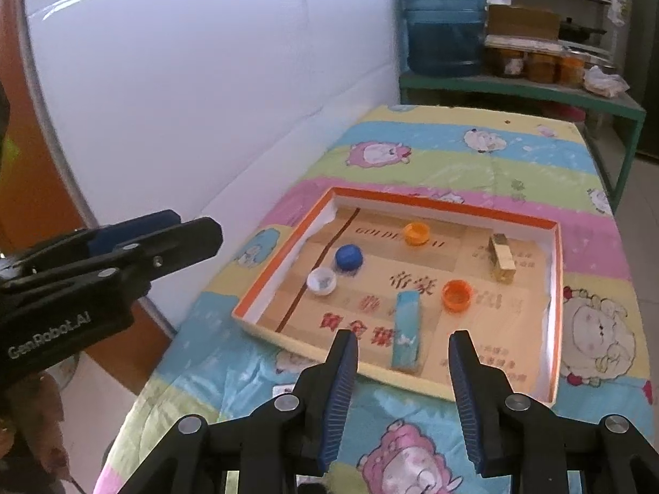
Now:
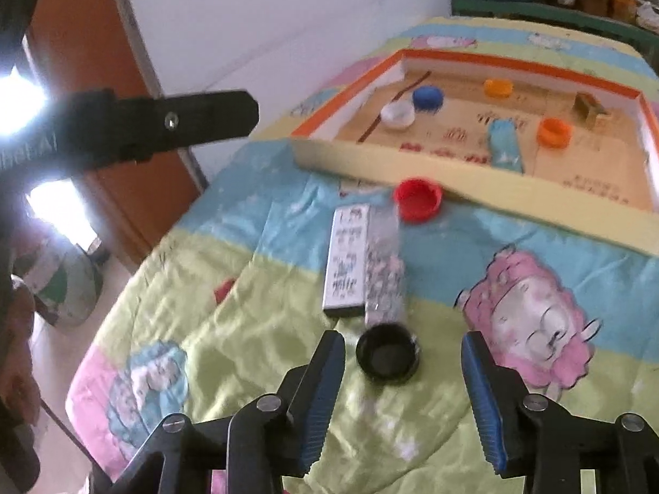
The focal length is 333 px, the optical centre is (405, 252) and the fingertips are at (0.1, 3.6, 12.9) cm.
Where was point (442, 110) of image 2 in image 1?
[361, 271]
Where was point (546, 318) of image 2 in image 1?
[421, 476]
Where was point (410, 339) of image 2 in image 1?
[326, 492]
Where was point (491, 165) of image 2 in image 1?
[393, 345]
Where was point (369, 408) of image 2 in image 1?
out of view
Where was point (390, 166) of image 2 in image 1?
[312, 348]
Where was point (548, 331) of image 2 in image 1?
[422, 485]
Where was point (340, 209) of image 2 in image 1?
[277, 387]
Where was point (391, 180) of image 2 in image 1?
[313, 359]
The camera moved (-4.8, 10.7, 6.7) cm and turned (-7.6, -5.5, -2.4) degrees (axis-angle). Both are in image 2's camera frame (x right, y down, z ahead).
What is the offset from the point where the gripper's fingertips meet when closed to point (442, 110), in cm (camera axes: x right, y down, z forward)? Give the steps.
Match in image 1: (361, 271)
Lens distortion: too large to triangulate
Depth by eye ≈ 29.5 cm
Right of the camera ≈ 3.5 cm
Down from the camera ≈ -13.6 cm
Offset = (right, down, depth) − fingertips = (3.5, -13.6, 29.5) − (0.1, 3.6, 12.9) = (3.4, -17.2, 16.6) cm
Between the fingers? no
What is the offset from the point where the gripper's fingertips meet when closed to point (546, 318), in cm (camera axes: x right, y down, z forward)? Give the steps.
Match in image 1: (421, 476)
Lens distortion: too large to triangulate
Depth by eye ≈ 16.2 cm
Right of the camera ≈ 7.4 cm
Down from the camera ≈ 3.5 cm
Offset = (right, down, depth) − fingertips = (7.4, 3.5, 16.2) − (0.1, 3.6, 12.9) = (7.3, -0.1, 3.3) cm
Between the fingers? no
